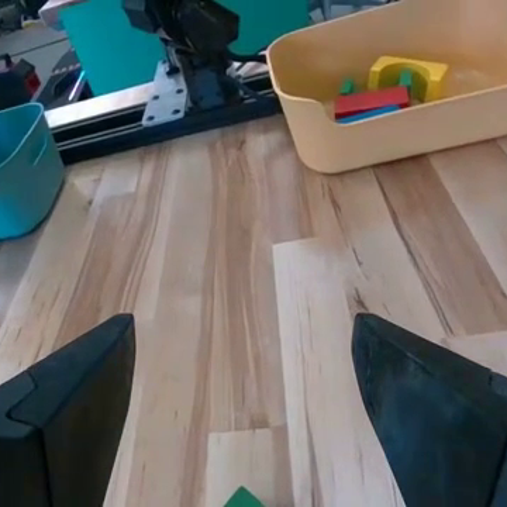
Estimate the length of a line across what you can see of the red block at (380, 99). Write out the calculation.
Real size ≈ 6.0 cm
Endpoints: (335, 108), (407, 95)
Size in the image = √((407 − 335)² + (108 − 95)²) = 73 px
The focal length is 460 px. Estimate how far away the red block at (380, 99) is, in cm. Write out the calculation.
Depth = focal length × real size ÷ size in the image = 460 × 6.0 ÷ 73 = 37.8 cm
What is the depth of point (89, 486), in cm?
7.6
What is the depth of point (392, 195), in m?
0.349
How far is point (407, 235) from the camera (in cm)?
31.5
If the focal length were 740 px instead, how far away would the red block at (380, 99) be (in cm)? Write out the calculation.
Depth = focal length × real size ÷ size in the image = 740 × 6.0 ÷ 73 = 60.8 cm
